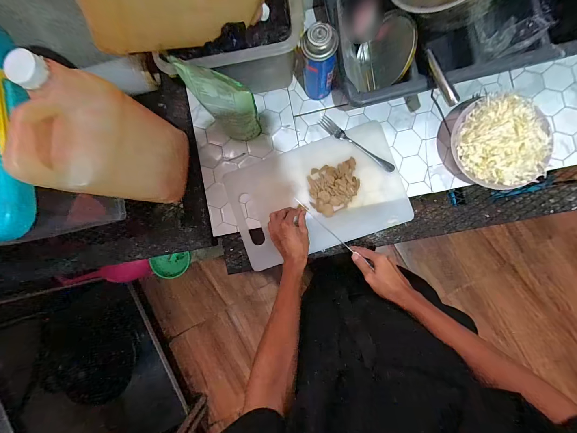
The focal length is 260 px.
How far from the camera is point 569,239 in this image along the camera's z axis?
48.60 inches

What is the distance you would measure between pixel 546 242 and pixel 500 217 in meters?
1.02

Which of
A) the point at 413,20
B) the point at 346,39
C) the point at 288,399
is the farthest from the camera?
the point at 346,39

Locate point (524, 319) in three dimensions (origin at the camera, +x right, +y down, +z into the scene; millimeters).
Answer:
(1156, 503, 1265)

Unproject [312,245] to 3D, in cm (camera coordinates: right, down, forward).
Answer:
(5.7, 6.9, 62.4)

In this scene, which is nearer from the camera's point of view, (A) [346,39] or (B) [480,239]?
(A) [346,39]

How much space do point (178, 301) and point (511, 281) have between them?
171.4 centimetres

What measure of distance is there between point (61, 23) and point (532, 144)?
1.00m

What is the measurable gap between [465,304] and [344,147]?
1.17m

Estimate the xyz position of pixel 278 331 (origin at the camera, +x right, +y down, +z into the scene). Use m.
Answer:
(-0.015, 0.178, 0.399)

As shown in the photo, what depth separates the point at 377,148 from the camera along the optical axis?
0.60 m

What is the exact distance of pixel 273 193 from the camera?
63.0cm

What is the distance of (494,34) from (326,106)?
13.40 inches

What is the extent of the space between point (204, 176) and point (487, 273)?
140.5cm

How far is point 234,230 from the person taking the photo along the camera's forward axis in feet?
2.08

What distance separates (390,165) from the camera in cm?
59.8

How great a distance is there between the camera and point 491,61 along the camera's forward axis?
0.50m

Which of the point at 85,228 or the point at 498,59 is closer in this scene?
the point at 498,59

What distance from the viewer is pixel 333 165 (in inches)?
24.10

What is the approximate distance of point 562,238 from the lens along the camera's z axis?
1237 mm

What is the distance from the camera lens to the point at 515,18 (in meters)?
0.48

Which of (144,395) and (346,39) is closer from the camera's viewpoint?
(346,39)

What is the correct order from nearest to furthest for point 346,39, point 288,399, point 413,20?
point 288,399
point 413,20
point 346,39
